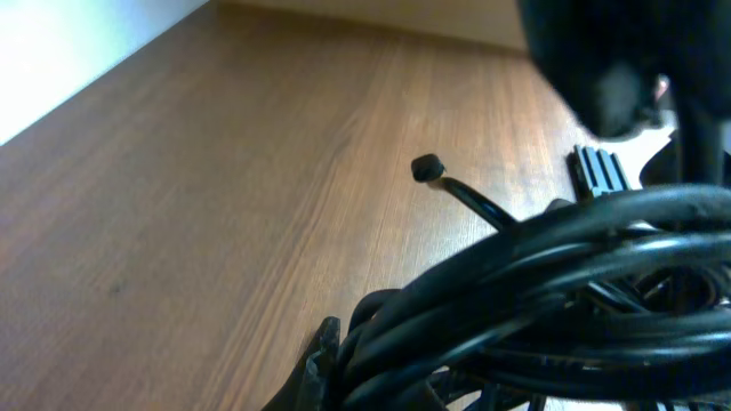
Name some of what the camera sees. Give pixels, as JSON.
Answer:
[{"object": "cables", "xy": [548, 308]}]

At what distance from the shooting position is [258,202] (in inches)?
17.18

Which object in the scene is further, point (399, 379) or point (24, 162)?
point (24, 162)

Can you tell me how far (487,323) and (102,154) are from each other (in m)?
0.546

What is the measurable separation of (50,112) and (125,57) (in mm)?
170

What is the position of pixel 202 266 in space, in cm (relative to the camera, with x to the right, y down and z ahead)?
(-16.5, 6.1, 37.4)

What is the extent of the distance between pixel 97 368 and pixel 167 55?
0.550m

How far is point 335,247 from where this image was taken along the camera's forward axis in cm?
40.3

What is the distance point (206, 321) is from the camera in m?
0.336

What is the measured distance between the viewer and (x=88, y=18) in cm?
54.9

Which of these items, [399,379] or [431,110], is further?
[431,110]

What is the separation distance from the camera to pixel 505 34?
0.781 metres

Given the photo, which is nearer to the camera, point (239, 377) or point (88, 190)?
point (239, 377)

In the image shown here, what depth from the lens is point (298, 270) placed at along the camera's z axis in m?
0.380

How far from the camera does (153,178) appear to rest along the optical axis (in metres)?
0.450

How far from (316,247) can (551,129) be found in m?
0.436

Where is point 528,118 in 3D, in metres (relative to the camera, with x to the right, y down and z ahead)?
(0.268, -0.146, 0.611)

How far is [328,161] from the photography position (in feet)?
1.625
